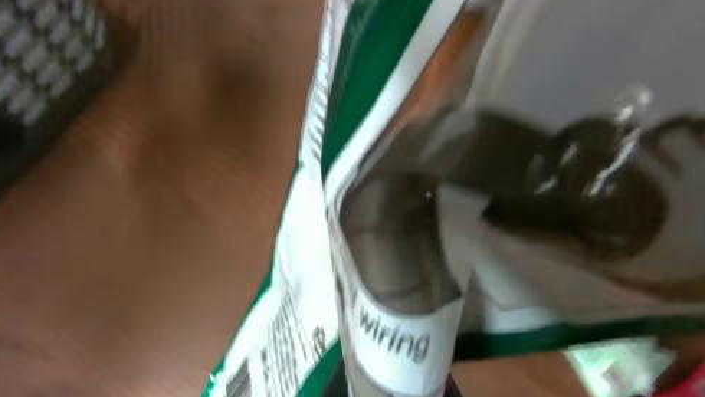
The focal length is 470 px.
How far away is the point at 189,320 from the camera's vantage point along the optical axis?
0.45 m

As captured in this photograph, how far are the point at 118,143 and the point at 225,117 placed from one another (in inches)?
4.60

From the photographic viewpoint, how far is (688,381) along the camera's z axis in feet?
1.27

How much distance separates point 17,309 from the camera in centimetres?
46.1

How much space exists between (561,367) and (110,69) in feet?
1.86

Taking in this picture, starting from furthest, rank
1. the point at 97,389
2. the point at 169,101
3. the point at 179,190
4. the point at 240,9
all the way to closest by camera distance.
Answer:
the point at 240,9
the point at 169,101
the point at 179,190
the point at 97,389

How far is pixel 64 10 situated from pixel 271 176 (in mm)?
234

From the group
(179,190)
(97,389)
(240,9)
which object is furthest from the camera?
(240,9)

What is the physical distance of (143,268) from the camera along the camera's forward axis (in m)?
0.47

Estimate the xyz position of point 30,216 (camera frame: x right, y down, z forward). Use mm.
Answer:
(-329, 19, 496)

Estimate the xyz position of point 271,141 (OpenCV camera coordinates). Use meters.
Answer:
(-0.087, -0.061, 0.515)

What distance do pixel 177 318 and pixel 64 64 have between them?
26.8 cm

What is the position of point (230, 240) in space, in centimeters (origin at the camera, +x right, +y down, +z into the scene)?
(-12.1, 4.3, 47.6)

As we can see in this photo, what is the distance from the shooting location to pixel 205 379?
42.9 centimetres

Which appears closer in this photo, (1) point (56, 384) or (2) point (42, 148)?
(1) point (56, 384)

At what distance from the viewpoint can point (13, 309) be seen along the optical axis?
18.15 inches

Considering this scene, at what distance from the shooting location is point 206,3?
58.9cm

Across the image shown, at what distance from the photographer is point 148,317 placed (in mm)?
452

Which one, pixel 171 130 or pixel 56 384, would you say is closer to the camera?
pixel 56 384

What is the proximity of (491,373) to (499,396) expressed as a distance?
0.069 ft

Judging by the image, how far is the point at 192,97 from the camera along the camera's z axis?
1.772 feet

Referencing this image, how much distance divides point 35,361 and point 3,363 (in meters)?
0.03
